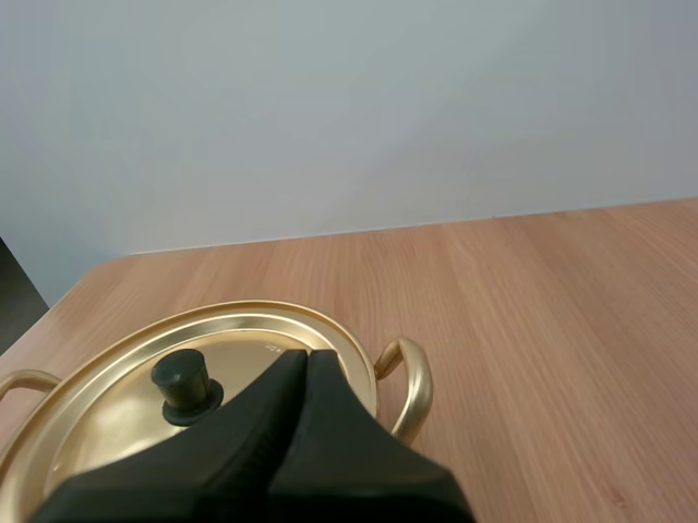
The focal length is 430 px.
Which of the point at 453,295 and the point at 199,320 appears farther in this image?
the point at 453,295

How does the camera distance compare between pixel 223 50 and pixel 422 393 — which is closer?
pixel 422 393

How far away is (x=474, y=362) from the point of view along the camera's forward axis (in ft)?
0.982

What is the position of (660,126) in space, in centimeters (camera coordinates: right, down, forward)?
(31.3, -13.8, 43.2)

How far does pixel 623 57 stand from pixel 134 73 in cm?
46.9

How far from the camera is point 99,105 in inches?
16.74

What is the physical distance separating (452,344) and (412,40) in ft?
0.913

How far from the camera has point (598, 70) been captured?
404mm

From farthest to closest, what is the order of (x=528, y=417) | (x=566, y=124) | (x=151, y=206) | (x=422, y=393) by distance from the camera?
(x=151, y=206) → (x=566, y=124) → (x=528, y=417) → (x=422, y=393)

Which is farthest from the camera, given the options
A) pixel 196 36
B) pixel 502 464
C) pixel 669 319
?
pixel 196 36

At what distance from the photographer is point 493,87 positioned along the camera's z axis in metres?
0.414

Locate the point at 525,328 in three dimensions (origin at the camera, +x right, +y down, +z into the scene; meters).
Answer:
(0.128, 0.052, 0.322)

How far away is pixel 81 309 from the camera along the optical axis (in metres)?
0.428

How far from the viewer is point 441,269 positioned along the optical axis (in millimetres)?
405

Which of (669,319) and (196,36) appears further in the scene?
(196,36)

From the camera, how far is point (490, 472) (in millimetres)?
229

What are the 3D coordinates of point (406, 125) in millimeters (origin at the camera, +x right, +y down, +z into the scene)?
(51, -138, 434)

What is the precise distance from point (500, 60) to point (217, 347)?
35.9 cm

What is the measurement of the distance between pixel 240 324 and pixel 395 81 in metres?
0.288

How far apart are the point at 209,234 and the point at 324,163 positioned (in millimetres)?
166

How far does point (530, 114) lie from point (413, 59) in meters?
0.132

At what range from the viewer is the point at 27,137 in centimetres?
44.4

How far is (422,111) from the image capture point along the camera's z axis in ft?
1.399
